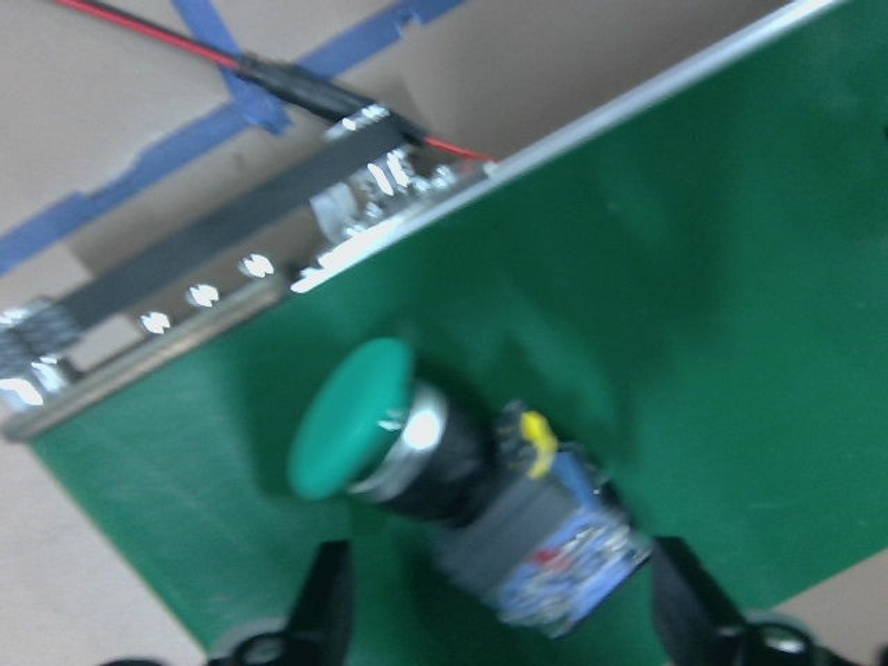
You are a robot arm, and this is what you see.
* **Euclidean distance to the green button from fingertips:** 2 inches
